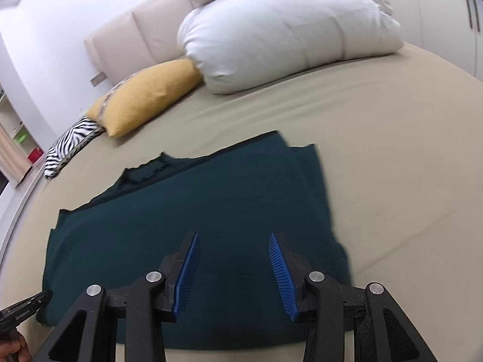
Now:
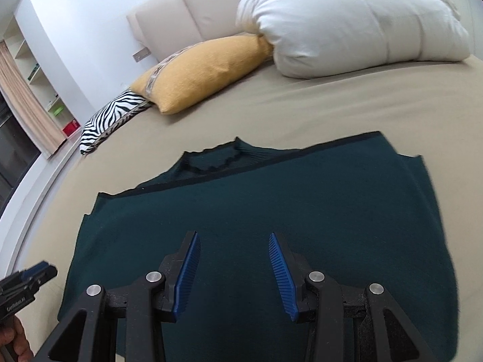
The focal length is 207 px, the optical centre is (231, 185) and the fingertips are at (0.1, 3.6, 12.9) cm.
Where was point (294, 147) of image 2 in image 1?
[204, 154]
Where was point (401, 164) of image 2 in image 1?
[289, 156]
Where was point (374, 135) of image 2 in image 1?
[270, 135]
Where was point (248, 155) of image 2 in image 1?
[171, 165]
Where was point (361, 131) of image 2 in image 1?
[260, 133]
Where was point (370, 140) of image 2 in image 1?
[265, 139]
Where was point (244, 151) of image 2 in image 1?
[168, 163]
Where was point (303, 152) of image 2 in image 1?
[210, 157]
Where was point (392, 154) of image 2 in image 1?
[282, 148]
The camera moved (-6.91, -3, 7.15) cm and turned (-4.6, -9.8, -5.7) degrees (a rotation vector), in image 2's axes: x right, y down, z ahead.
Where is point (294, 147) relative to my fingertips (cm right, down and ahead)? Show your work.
In image 1: (204, 154)
Lens distortion: small
Corrected for the turn = (204, 154) rotated by (4.6, 9.8, 5.7) degrees = (243, 136)
Parallax in x = 243 - 294 = -51 px
Pixels from centre = 243 - 231 = 12 px
Depth = (focal length * move right - pixels from centre * move ahead) / parallax = (207 * (-6.91) - 12 * 7.15) / (-51) = (-1430.37 - 85.8) / (-51) = -1516.17 / (-51) = 29.7 cm
Right of the camera ~ 9.6 cm
Down from the camera ~ -5.7 cm
From the fingertips = (right, down, depth) - fingertips = (9.6, -5.7, 29.7) - (0.1, 3.6, 12.9) = (9.5, -9.3, 16.8) cm
Is that point where the fingertips would close? no
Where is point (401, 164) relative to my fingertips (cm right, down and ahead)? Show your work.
In image 1: (289, 156)
Lens distortion: too large to triangulate
Depth by eye ~ 18.6 cm
Right of the camera ~ 20.7 cm
Down from the camera ~ -2.5 cm
From the fingertips = (right, down, depth) - fingertips = (20.7, -2.5, 18.6) - (0.1, 3.6, 12.9) = (20.6, -6.1, 5.7) cm
Is that point where the fingertips would close? no
